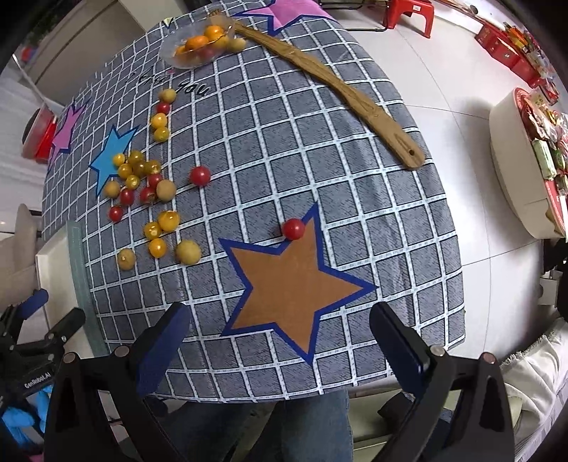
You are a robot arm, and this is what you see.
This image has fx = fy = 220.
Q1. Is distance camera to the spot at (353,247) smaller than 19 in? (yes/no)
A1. yes

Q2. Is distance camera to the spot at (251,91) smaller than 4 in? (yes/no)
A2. no

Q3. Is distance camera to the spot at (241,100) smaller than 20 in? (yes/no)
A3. yes

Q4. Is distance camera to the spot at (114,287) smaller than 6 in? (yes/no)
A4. no

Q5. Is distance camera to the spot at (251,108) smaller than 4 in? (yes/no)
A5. no

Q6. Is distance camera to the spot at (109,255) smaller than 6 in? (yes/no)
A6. no

